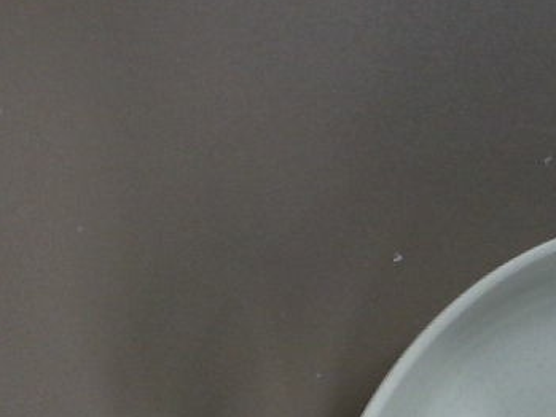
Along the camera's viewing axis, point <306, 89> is 7.8 in out.
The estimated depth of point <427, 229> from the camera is 8.0 in.
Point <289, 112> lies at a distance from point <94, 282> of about 2.6 in.
